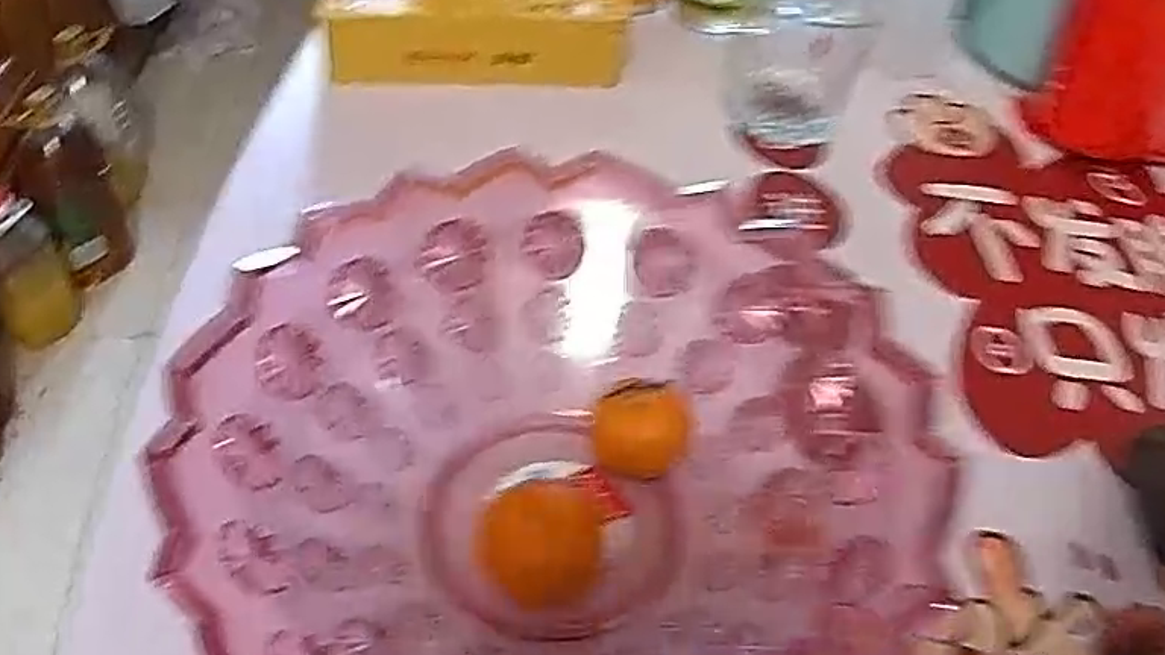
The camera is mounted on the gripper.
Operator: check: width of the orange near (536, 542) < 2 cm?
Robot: no
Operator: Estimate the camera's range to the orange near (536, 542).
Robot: Around 31.6 cm.
